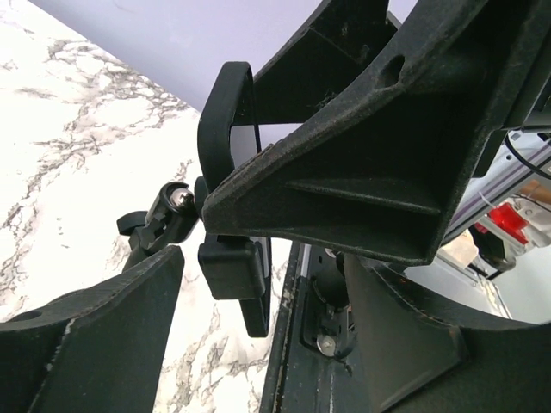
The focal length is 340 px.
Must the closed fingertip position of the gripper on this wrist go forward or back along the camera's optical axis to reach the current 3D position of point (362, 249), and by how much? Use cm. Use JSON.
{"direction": "back", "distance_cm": 3.5}

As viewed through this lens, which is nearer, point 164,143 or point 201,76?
point 164,143

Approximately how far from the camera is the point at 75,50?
1.857 feet

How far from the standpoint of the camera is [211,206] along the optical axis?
11.7 centimetres

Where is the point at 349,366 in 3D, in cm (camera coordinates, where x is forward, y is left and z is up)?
(43.7, -9.3, -20.4)

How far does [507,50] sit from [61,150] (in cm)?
47.0

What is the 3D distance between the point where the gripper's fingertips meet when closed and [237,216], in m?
0.036

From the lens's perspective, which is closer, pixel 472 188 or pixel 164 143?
pixel 164 143

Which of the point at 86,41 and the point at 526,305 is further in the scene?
the point at 526,305

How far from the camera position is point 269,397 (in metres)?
0.353

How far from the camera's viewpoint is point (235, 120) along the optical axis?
12.5 cm

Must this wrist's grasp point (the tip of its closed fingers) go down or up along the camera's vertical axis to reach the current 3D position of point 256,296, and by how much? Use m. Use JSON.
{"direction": "down", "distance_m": 0.020}

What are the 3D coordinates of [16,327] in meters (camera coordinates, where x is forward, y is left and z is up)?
(0.062, 0.048, -0.022)

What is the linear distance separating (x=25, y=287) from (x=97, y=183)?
155mm

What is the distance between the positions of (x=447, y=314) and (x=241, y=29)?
0.628 meters

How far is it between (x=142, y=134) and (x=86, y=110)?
81 millimetres

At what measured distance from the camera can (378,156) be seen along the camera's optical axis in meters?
0.100

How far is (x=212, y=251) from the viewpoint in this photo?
13.7 centimetres

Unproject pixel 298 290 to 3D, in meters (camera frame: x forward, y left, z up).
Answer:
(0.477, -0.028, -0.112)

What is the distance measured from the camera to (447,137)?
92mm

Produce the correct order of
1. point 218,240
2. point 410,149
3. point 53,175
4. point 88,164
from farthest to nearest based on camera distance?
point 88,164
point 53,175
point 218,240
point 410,149

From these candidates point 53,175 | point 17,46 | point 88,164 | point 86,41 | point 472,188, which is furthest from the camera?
point 472,188

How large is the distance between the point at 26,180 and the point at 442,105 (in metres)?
0.419

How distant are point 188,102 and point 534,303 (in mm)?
2694

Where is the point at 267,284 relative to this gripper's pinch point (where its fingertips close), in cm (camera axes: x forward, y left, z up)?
(2.9, -0.1, -2.0)

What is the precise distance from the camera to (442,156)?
0.312 feet

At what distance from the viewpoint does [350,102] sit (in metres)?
0.087
